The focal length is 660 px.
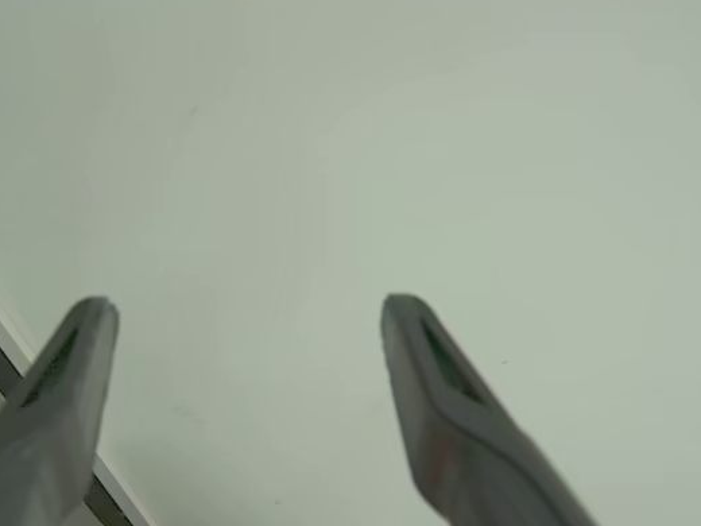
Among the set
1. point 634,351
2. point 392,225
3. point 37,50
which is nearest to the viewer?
point 37,50

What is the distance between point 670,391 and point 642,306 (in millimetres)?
144

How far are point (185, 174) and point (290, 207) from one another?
0.373 ft

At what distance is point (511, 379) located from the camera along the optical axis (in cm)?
83.4

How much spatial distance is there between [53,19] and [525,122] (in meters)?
0.45

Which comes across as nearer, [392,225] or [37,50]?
[37,50]

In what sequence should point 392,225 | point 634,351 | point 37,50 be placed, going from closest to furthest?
point 37,50 < point 392,225 < point 634,351

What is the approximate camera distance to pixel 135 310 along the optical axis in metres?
0.73

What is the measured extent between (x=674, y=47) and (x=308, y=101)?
33.0 cm

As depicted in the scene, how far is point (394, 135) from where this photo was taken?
654 millimetres

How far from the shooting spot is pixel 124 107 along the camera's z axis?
0.61 m

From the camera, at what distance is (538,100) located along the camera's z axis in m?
0.65

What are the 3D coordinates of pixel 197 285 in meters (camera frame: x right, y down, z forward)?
(-0.171, 0.025, 0.722)

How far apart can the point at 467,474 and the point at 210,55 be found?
572 millimetres

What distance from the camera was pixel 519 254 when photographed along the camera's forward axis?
2.432 feet

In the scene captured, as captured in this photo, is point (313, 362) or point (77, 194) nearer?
point (77, 194)

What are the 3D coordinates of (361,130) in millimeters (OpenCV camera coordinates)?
(10, -129, 647)

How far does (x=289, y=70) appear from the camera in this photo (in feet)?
2.00

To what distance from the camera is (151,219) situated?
672 mm

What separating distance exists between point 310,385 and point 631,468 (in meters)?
0.45

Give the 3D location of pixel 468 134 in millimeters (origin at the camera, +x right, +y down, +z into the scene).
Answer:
(111, -125, 661)

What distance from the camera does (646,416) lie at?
34.74 inches
